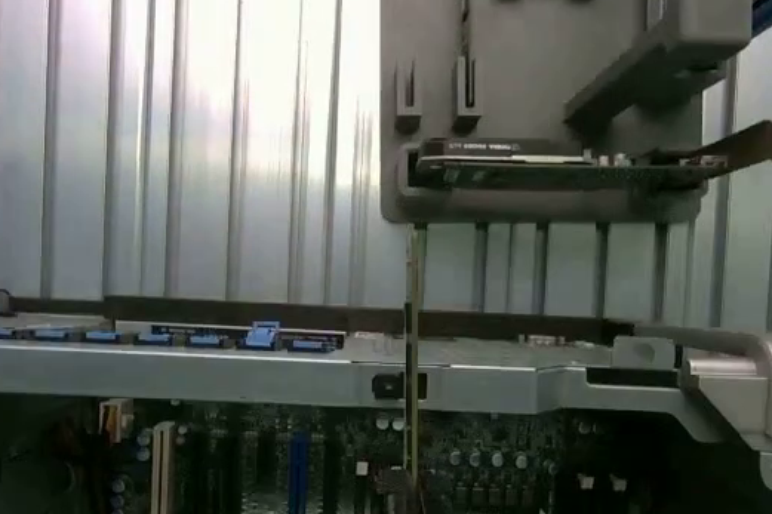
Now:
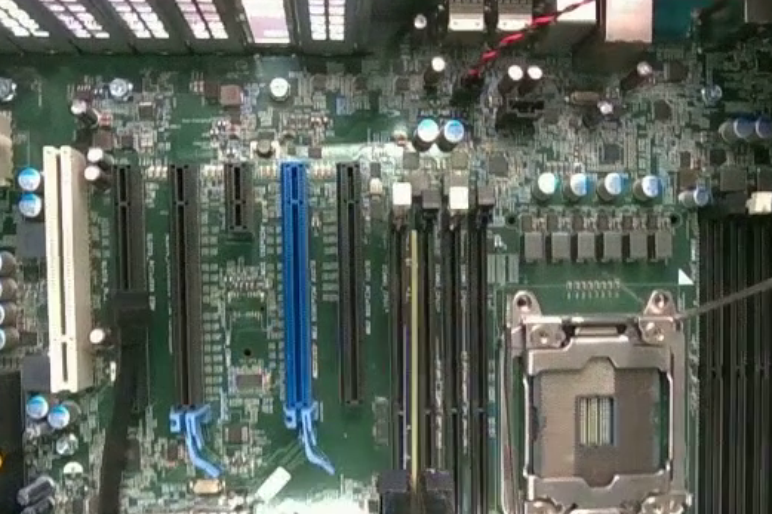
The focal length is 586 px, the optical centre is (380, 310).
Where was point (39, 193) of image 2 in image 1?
[149, 447]
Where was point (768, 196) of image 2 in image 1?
[590, 479]
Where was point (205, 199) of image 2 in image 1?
[245, 451]
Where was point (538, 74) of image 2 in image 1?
hidden
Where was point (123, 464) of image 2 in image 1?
out of view
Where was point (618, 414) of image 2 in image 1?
out of view
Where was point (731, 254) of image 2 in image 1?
[572, 505]
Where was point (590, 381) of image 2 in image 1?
out of view
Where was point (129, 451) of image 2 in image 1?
out of view
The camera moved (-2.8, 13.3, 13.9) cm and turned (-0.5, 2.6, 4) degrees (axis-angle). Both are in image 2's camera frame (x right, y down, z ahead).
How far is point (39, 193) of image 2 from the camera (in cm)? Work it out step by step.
Match in image 1: (149, 447)
Lens distortion: small
With the camera's turn undone = (149, 447) rotated by (0.5, -2.6, -4) degrees = (128, 461)
Disparity in y = 461 − 193 = 268 px
Pixels from centre = 461 − 310 = 151 px
Depth = (focal length × move down − pixels from centre × move ahead) / disparity = (586 × 13.3 − 151 × 13.9) / 268 = (7793.8 − 2098.9) / 268 = 5694.9 / 268 = 21.2 cm
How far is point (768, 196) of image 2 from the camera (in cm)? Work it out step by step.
Match in image 1: (590, 479)
Lens distortion: small
With the camera's turn undone = (590, 479) rotated by (0.5, -2.6, -4) degrees = (571, 457)
Disparity in y = 457 − 196 = 261 px
Pixels from centre = 457 − 310 = 147 px
Depth = (focal length × move down − pixels from centre × move ahead) / disparity = (586 × 13.3 − 147 × 13.9) / 261 = (7793.8 − 2043.3) / 261 = 5750.5 / 261 = 22.0 cm
